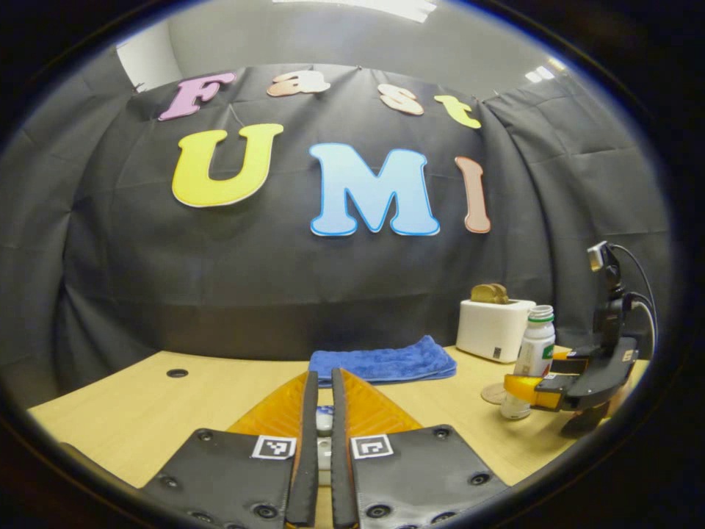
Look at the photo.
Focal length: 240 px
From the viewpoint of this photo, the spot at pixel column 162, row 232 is 51.2 cm away.
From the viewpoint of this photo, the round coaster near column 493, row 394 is 33.6 cm away.
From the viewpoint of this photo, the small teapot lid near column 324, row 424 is 6.3 cm away.
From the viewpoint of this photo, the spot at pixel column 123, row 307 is 45.9 cm away.
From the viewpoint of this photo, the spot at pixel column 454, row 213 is 71.7 cm away.
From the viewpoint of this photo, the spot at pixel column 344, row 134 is 67.1 cm away.
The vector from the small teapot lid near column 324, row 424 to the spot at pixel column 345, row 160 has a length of 73.0 cm.
